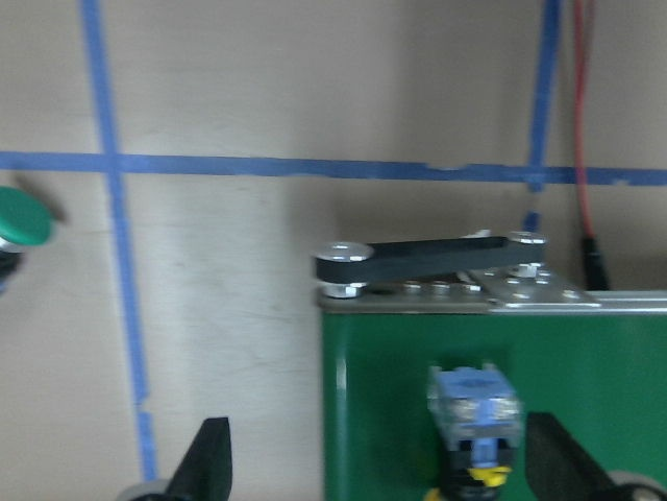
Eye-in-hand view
Input: Before approaching the green button, how far must I move horizontally and vertically to be lined up in mm?
Output: 191 to the left; 67 up
Input: Project the fingertip-to-green button vector onto the approach axis: how long is it in mm? Just the number.
Output: 123
